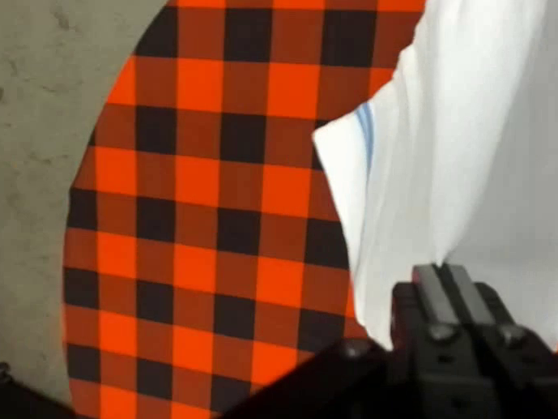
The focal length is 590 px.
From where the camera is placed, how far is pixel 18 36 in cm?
153.8

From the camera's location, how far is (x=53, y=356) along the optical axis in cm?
175.8

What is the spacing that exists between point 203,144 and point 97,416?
32.6 centimetres

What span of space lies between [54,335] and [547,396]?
181.1 centimetres

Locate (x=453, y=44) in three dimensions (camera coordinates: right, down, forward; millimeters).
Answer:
(55, -52, 187)

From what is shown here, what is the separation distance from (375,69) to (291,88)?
70 millimetres

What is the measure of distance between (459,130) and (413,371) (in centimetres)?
9.5

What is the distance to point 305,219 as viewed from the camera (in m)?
0.497

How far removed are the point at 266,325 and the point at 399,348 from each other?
409 millimetres

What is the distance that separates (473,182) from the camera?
180 millimetres

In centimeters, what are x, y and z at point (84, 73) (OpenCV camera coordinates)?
(-46.7, -32.8, 150.3)

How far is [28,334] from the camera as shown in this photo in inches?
69.50

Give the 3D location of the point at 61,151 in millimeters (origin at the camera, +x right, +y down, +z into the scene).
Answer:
(-550, -145, 1577)

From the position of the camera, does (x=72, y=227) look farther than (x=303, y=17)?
Yes

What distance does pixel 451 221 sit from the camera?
178 millimetres

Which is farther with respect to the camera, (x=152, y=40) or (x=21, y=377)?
(x=21, y=377)

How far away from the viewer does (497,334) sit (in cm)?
12.5

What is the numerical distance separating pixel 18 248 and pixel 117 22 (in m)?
0.692

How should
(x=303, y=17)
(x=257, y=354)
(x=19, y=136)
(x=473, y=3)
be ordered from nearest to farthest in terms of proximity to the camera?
(x=473, y=3)
(x=303, y=17)
(x=257, y=354)
(x=19, y=136)

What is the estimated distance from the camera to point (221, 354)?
55.8 cm

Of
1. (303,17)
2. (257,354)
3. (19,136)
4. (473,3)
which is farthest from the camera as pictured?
(19,136)

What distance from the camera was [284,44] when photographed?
0.476 m

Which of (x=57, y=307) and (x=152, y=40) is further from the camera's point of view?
(x=57, y=307)
